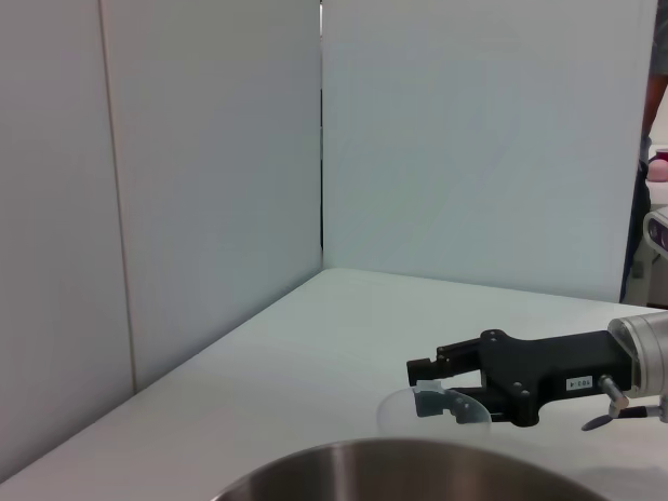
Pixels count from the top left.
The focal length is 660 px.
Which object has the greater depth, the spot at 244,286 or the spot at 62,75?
spot at 244,286
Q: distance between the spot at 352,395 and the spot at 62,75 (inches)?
13.9
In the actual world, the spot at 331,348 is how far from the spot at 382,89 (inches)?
14.1
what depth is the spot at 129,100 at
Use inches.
21.7
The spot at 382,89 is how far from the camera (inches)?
33.4
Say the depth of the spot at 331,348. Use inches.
27.0
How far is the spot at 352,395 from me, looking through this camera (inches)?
23.1
